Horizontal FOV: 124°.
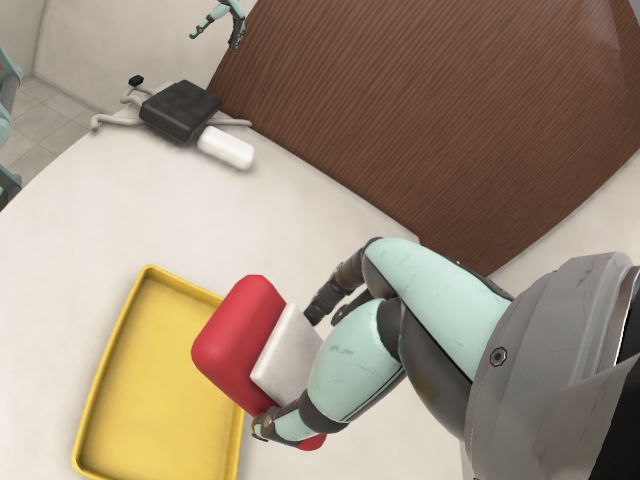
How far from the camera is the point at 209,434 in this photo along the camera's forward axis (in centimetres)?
35.0

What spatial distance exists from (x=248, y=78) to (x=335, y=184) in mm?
489

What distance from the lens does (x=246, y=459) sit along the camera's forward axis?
0.362 metres

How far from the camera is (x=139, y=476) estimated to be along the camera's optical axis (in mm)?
249

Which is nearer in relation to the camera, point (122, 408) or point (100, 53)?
point (122, 408)

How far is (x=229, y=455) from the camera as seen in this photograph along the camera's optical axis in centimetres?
33.6

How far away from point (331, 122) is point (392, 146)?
230 mm

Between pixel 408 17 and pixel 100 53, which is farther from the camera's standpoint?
pixel 100 53

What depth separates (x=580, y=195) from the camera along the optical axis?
1028mm

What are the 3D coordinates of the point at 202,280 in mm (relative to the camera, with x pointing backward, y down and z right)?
(-520, 76, -219)

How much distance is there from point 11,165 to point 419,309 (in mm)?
1849

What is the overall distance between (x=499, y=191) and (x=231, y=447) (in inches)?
49.05

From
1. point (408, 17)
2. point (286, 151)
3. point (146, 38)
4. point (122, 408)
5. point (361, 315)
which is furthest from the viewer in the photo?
point (146, 38)

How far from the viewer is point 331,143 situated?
3.251 feet

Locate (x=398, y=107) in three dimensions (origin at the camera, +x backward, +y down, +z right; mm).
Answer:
(-883, -435, 258)

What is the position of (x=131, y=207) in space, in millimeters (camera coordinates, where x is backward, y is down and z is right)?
(-504, -65, -374)

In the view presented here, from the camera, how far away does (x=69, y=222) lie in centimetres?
39.7

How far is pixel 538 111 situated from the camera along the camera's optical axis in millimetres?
813

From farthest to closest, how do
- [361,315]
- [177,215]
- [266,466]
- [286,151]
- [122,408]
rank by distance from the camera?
[286,151] > [177,215] > [266,466] > [122,408] > [361,315]

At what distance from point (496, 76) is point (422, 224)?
67.8cm

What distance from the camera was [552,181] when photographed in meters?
1.003

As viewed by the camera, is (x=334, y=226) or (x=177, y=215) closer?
(x=177, y=215)

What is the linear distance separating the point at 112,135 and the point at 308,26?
2.038 ft
